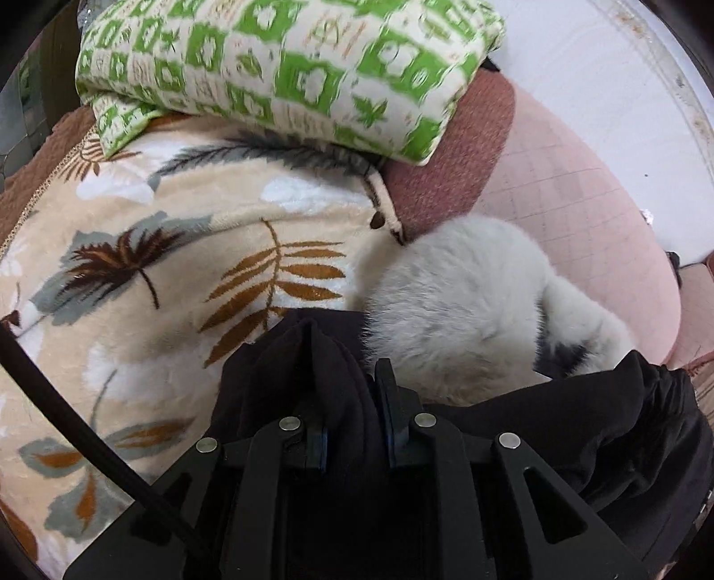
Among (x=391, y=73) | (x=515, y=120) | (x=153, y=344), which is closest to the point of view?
(x=391, y=73)

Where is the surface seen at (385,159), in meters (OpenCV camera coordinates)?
(0.033, -0.151, 0.272)

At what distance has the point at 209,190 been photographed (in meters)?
0.198

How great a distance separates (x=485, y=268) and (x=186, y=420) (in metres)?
0.210

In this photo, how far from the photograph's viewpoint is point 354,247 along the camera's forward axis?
24.4cm

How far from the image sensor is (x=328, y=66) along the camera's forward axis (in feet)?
0.393

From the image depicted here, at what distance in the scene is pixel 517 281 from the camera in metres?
0.162

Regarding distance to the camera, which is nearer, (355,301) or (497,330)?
(497,330)

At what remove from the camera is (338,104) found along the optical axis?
0.141 meters

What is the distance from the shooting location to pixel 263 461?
60 millimetres

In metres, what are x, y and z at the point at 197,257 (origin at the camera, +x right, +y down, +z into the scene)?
(-0.118, -0.030, 0.180)

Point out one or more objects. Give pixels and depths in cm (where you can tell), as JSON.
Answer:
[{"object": "folded green-and-white checked quilt", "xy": [286, 67], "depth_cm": 12.4}, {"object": "black coat", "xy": [580, 428]}, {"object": "black cable", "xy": [67, 415]}, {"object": "pale grey fur collar", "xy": [460, 312], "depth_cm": 15.3}]

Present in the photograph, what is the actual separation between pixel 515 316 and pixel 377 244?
14.9cm

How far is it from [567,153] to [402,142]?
241mm

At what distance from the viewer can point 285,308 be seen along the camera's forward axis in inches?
7.52

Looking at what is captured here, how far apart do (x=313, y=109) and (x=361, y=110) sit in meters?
0.034

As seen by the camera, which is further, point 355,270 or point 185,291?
point 355,270

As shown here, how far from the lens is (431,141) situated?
0.489 feet
